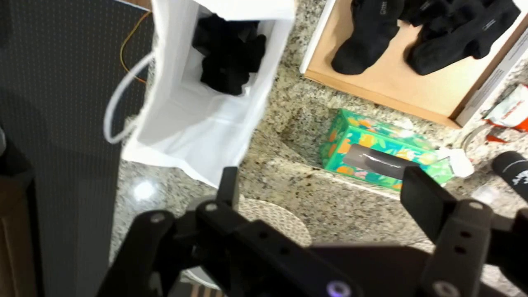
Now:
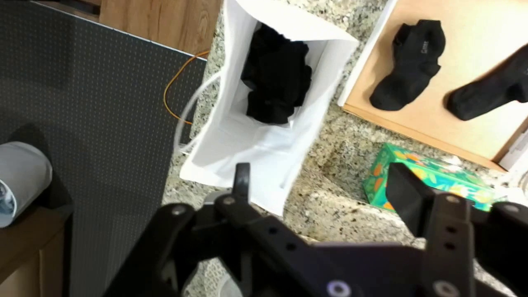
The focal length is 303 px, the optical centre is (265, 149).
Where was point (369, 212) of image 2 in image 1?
[323, 176]
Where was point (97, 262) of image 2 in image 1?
[67, 226]
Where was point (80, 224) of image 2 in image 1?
[44, 190]
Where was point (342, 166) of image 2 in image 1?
[300, 132]
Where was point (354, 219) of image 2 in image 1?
[309, 184]
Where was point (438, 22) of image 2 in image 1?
out of view
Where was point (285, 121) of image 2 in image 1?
[239, 91]
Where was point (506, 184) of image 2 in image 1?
[450, 145]
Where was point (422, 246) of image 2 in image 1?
[371, 205]
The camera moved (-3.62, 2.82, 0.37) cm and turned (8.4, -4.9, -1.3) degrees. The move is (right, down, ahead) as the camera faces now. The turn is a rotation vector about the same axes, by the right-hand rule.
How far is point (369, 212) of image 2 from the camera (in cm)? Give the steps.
Same point in image 1: (323, 176)
Lens distortion: small
Corrected for the turn = (323, 176) rotated by (-8.4, 4.9, 1.3) degrees = (351, 224)
Shift in x = 351 - 369 = -18 px
Pixels from centre = 351 - 265 = 86 px
Depth = (focal length × move right - pixels from centre × move ahead) / shift = (303 × (-3.62) - 86 × 0.37) / (-18) = (-1096.86 - 31.82) / (-18) = -1128.68 / (-18) = 62.7 cm
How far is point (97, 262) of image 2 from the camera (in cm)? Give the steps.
Same point in image 1: (67, 226)
Lens distortion: small
Corrected for the turn = (67, 226) rotated by (-8.4, 4.9, 1.3) degrees = (92, 266)
Shift in x = 92 - 97 = -5 px, too small to triangulate
Depth by eye ≈ 206.6 cm
